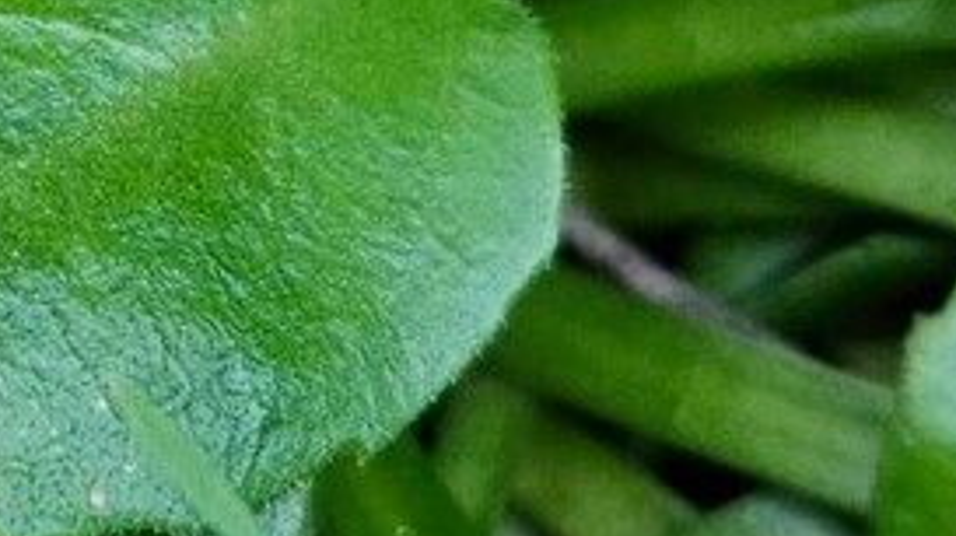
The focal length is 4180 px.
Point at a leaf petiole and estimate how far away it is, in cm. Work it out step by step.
Position in the image: (698, 387)
Endpoints: (513, 317), (877, 457)
Apparent size = √((877 - 513)² + (457 - 317)²) = 390 px
Actual size ≈ 1.2 cm
Depth = focal length · actual size / apparent size = 4180 · 1.2 / 390 = 12.9 cm
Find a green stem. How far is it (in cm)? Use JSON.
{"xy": [859, 148], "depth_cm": 12.8}
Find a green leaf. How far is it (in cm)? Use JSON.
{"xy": [106, 152], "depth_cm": 11.8}
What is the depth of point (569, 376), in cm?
12.8
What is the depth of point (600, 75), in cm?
13.0
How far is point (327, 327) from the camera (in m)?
0.116
